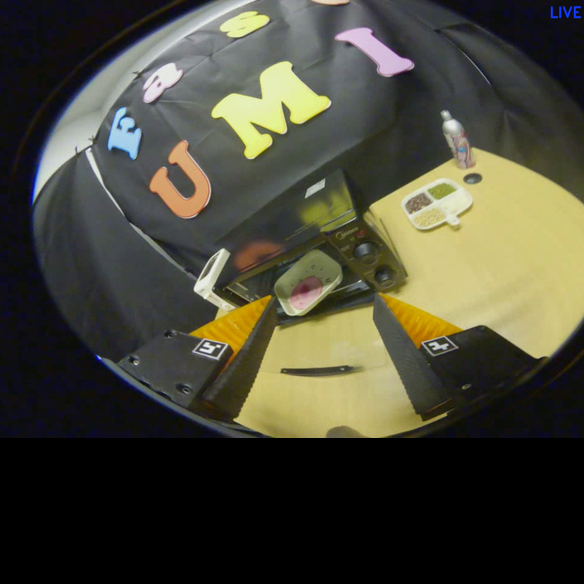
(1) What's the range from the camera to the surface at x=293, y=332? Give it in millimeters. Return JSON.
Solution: {"estimate_mm": 362}
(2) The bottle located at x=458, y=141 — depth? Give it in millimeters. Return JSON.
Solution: {"estimate_mm": 326}
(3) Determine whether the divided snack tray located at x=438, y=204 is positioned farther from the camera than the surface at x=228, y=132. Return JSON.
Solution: {"estimate": false}
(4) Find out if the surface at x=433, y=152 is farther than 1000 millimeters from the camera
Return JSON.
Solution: {"estimate": false}
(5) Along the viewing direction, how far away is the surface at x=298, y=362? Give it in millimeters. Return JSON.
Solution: {"estimate_mm": 282}
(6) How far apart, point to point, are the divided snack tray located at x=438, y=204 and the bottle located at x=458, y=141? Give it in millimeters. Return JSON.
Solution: {"estimate_mm": 218}
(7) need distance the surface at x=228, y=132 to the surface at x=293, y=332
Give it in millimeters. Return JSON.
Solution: {"estimate_mm": 695}
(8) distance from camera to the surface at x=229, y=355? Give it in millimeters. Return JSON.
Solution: {"estimate_mm": 67}
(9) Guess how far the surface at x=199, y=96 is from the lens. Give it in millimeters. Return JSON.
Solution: {"estimate_mm": 535}
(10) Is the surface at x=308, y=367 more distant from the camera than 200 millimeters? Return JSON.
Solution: {"estimate": true}
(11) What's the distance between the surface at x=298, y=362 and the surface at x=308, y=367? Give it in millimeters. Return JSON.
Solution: {"estimate_mm": 27}
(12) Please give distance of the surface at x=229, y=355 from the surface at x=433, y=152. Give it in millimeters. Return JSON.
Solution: {"estimate_mm": 753}
